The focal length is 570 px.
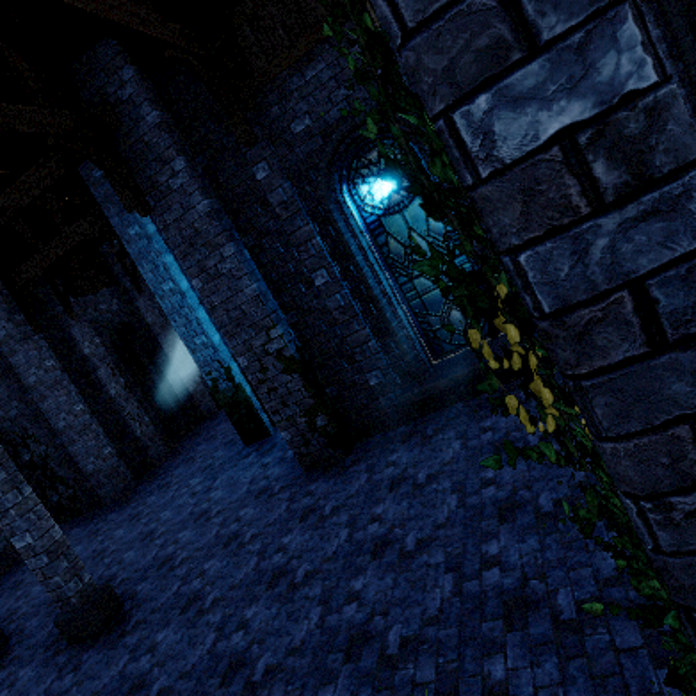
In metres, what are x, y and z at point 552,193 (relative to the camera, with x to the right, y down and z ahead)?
(0.49, -0.37, 1.51)

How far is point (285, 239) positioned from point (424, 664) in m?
6.82

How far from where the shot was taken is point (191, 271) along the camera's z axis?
31.2ft

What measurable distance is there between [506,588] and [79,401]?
13846mm

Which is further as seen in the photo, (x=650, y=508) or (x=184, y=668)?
(x=184, y=668)

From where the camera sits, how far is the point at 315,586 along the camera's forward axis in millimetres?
6503

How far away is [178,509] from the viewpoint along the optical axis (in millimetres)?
11908

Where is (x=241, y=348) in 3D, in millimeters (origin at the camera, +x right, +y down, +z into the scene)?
(-1896, 16, 9749)

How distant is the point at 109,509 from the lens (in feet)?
49.6

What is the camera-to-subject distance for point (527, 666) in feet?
13.9

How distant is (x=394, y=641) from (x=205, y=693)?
7.05ft

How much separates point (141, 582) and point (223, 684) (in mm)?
4204

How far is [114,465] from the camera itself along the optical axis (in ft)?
51.3

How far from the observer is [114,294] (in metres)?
19.5

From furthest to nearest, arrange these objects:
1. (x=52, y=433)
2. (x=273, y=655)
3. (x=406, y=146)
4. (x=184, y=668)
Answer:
(x=52, y=433)
(x=184, y=668)
(x=273, y=655)
(x=406, y=146)

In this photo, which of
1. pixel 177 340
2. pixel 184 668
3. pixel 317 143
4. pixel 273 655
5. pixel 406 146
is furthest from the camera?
pixel 177 340

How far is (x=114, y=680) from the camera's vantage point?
655 centimetres

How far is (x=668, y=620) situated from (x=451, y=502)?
5452mm

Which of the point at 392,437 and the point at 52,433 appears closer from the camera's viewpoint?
the point at 392,437

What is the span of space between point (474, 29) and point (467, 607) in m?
4.80

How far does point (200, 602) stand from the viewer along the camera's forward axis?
7445mm

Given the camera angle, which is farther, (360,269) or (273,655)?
(360,269)

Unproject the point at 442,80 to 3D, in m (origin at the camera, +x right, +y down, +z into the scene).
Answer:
(0.22, -0.65, 1.49)
